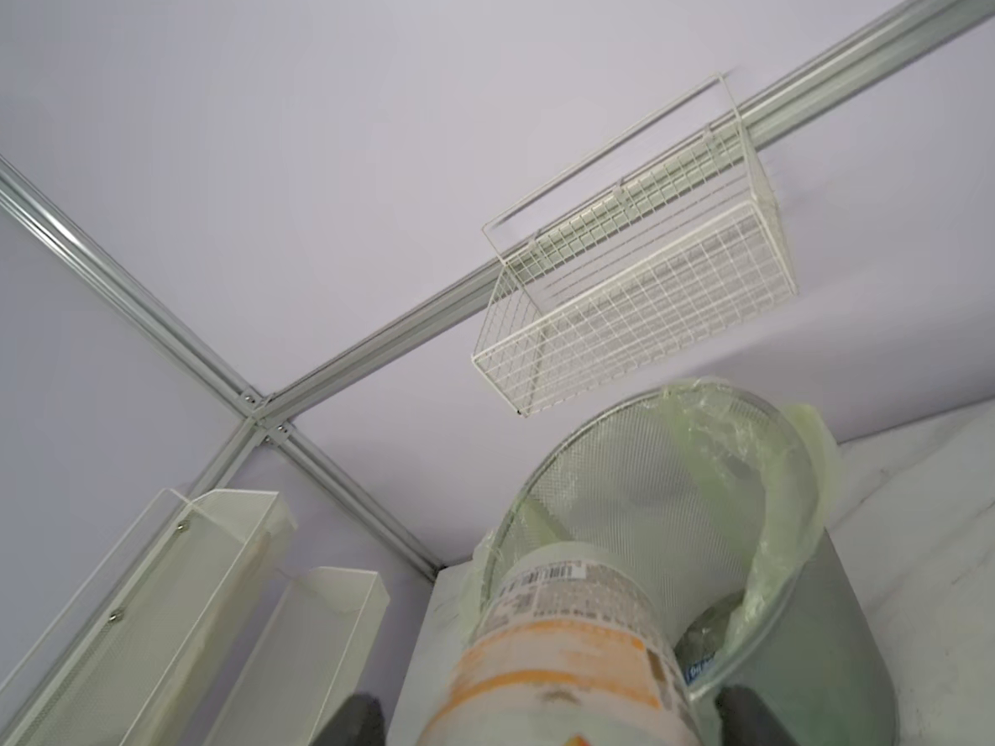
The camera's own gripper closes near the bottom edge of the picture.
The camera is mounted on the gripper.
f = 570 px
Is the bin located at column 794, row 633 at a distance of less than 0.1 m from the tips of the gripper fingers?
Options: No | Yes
No
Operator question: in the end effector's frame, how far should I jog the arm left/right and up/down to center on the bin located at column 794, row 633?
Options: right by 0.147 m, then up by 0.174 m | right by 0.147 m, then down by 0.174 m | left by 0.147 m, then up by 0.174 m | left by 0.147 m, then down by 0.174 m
right by 0.147 m, then down by 0.174 m
